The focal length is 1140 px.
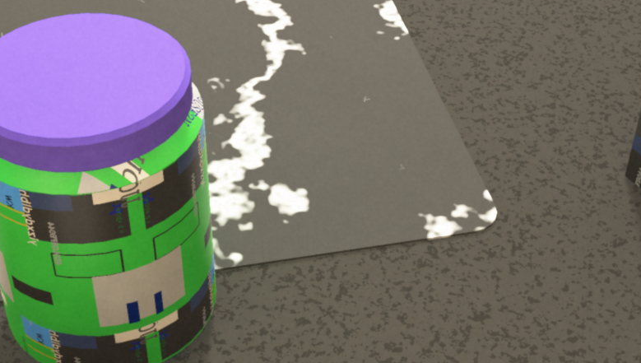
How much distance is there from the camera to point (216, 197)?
53.8cm

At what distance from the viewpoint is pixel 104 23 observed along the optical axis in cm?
43.0

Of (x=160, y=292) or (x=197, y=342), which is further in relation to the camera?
(x=197, y=342)

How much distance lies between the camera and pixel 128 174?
1.283 ft

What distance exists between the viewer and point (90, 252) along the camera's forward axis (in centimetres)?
40.5

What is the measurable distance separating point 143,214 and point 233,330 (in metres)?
0.094

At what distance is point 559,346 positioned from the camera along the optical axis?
0.473 meters

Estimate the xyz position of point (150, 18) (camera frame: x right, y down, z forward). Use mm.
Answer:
(-98, -94, 655)

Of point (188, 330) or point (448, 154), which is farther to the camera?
point (448, 154)

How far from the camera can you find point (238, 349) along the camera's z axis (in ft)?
1.540

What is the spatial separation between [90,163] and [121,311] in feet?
0.230

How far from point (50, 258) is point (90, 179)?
0.040 m

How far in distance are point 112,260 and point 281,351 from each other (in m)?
0.093

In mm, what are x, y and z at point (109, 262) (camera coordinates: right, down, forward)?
(-76, 29, 409)

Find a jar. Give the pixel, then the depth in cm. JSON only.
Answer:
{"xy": [94, 191], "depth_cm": 38.7}

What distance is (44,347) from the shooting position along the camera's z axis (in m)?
0.445

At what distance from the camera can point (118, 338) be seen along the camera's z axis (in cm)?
43.6

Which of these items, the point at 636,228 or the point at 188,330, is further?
the point at 636,228
